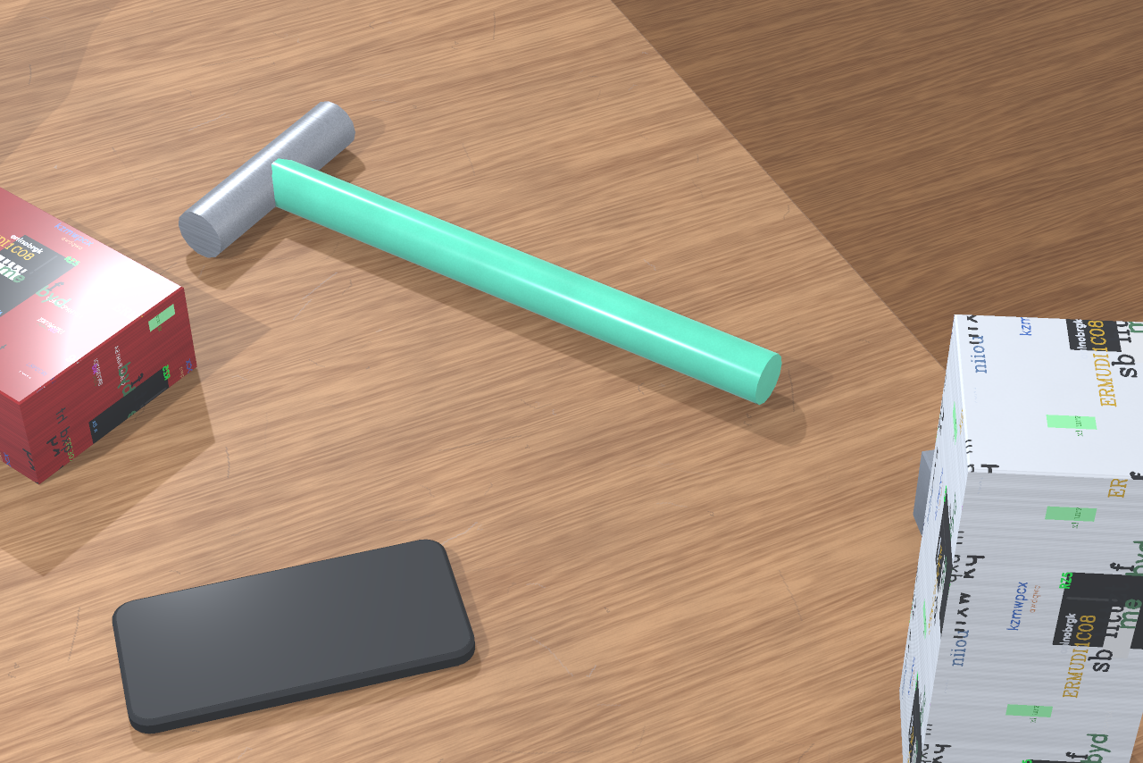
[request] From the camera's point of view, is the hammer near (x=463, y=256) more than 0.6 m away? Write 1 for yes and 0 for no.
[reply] 1
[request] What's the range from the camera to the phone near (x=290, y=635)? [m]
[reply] ~0.877 m
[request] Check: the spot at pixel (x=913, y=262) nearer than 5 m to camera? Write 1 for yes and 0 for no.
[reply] 1
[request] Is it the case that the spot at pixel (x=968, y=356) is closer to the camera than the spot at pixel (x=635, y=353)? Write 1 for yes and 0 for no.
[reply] 1
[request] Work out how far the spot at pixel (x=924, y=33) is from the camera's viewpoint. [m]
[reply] ~2.823 m
